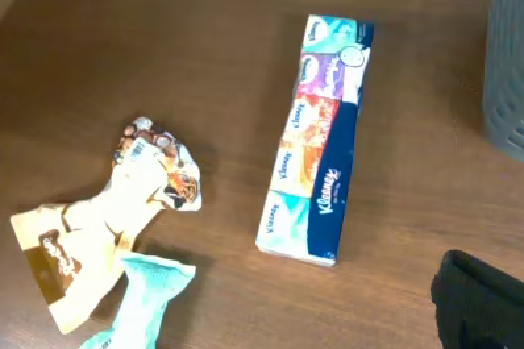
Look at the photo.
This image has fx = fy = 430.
How broad is the long tissue pack in inches?
Somewhere near 2.7in.
Estimate the real-world distance between the long tissue pack near (300, 225) and the teal packet near (161, 277). Measure in inches.
Approximately 6.0in.
